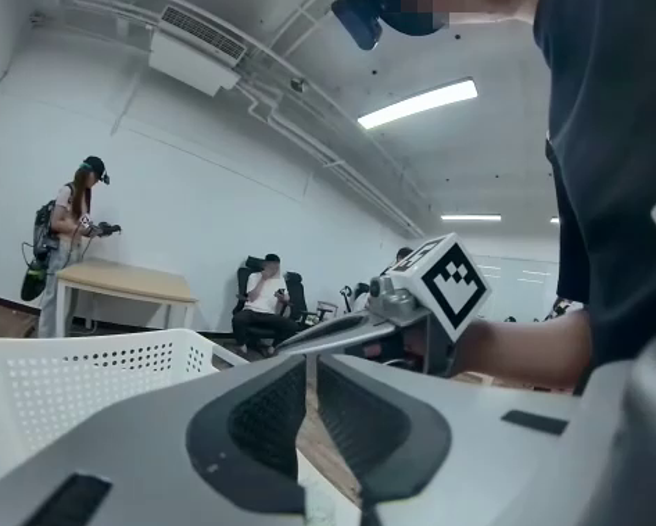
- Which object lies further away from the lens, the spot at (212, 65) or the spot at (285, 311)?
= spot at (285, 311)
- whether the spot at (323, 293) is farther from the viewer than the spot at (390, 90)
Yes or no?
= yes
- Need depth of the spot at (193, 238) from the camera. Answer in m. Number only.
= 2.08
